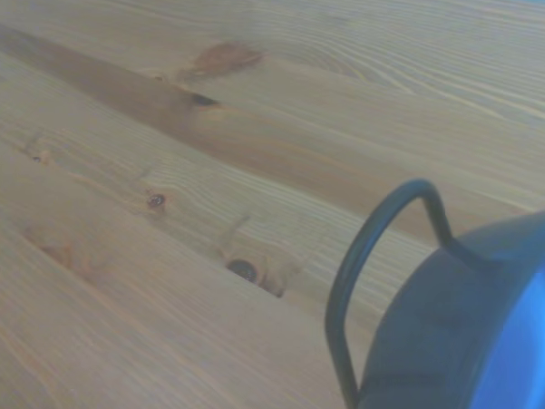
Which sits in front relative to the camera, the surface at (166, 87) or the surface at (294, 314)?
=> surface at (294, 314)
The surface at (211, 306) — depth, in inches? Digits only.
=> 11.2
Is the gap between the camera and the surface at (23, 100) smaller than 30 in? Write 1 for yes and 0 for no.
=> 1
